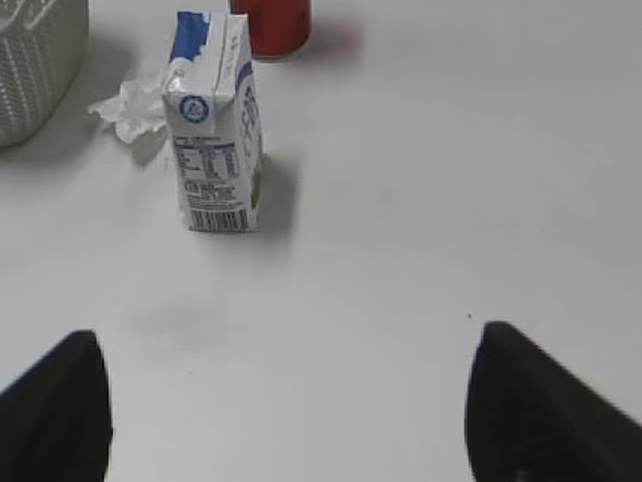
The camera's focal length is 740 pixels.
How far is it from point (602,389) over to point (29,149) (m)?
Answer:
About 0.351 metres
How far from the camera would you say point (454,83) is (m)?
Answer:
About 0.487 metres
Checking: how far is point (571,193) from my camera right now (m)?
Answer:
About 0.430 metres
Please tell me the depth of point (29,149) as seen from the camera. Answer in m.
Answer:
About 0.453 metres
Compared with point (617,175), is point (602,389) closer to the camera?
Answer:
Yes
Check if point (632,95) is closer to camera than point (511,264).
Answer:
No
